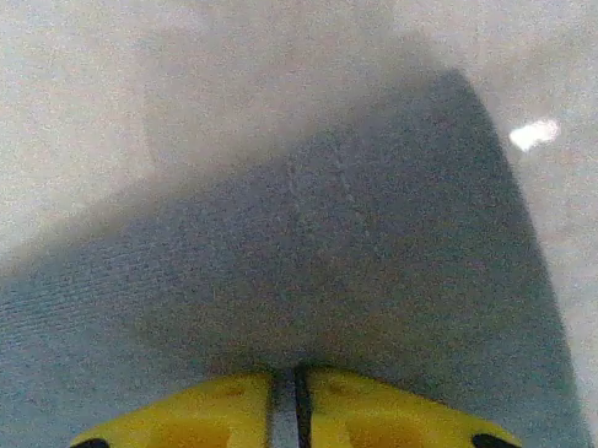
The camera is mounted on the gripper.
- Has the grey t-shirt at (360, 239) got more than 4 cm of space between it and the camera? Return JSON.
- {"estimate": true}
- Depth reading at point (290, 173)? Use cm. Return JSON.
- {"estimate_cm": 6.8}
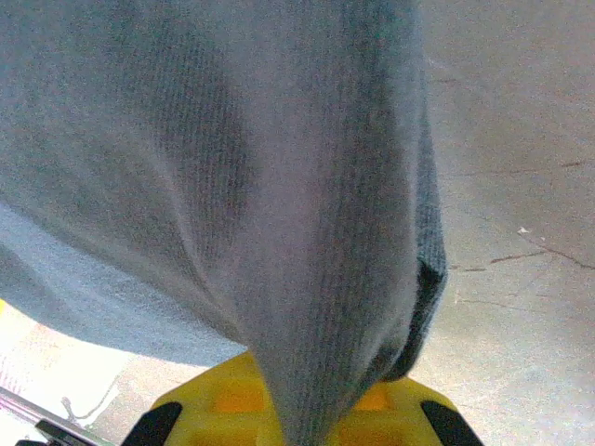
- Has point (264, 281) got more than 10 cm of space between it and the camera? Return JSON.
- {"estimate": false}
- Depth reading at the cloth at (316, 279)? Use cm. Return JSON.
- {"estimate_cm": 6.7}
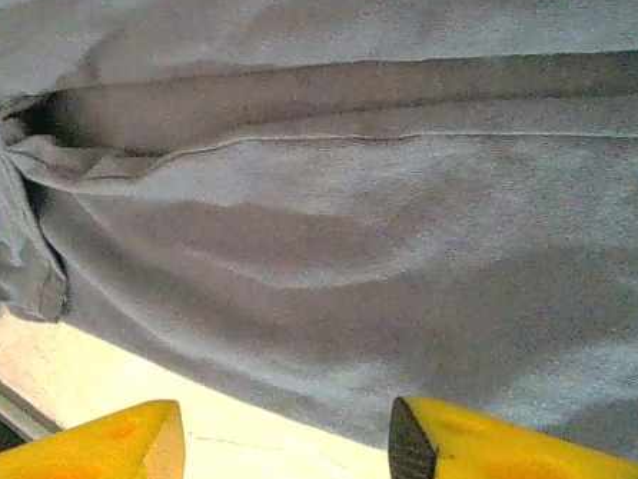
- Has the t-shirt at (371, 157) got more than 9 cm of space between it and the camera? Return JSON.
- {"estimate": true}
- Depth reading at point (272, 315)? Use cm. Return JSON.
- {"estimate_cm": 19.1}
